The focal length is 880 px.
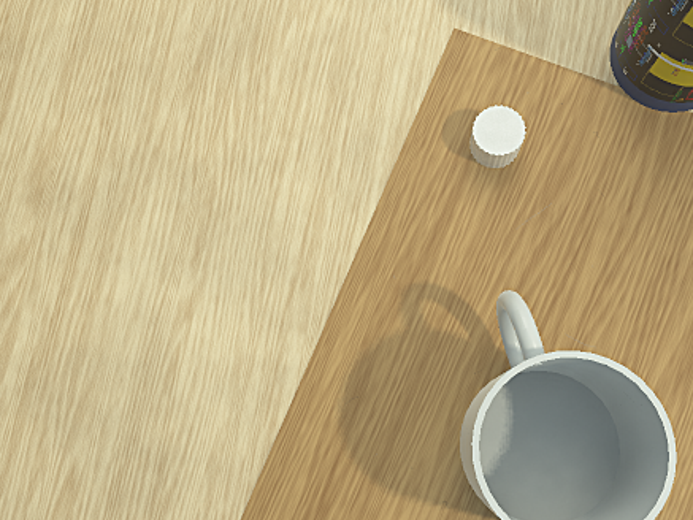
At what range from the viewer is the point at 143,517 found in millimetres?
484

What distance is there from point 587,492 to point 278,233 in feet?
0.73

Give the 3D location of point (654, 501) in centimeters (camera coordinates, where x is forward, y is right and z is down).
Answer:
(38.3, 13.3, 10.5)

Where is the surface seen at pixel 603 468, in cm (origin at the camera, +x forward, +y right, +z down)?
(46.8, 13.6, 11.1)

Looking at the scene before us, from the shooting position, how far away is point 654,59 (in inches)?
18.11

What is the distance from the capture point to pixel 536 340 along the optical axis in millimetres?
407

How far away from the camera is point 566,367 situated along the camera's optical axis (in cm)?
44.0

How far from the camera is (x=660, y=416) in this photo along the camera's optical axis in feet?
1.26

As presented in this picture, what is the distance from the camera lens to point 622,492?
1.440 feet

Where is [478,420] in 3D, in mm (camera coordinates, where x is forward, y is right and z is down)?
(390, 58, 72)

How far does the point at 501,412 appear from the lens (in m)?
0.48

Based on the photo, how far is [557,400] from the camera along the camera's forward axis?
0.48 meters

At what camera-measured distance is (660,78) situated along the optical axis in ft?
1.55
